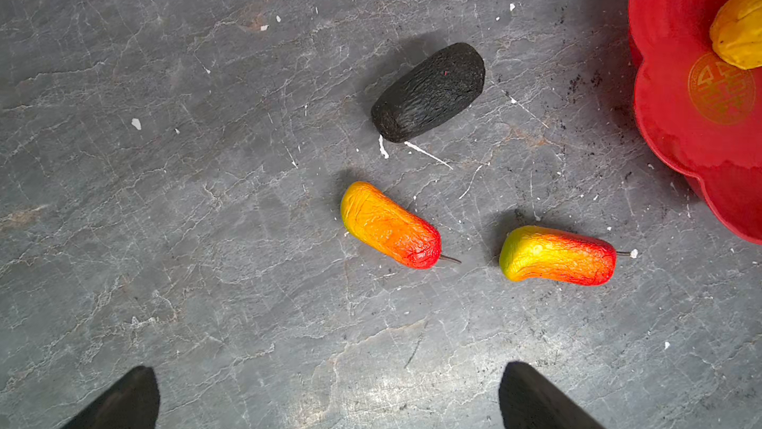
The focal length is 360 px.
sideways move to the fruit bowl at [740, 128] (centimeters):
35 to the right
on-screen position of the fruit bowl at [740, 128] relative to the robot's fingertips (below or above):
above
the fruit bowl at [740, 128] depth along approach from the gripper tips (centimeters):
22
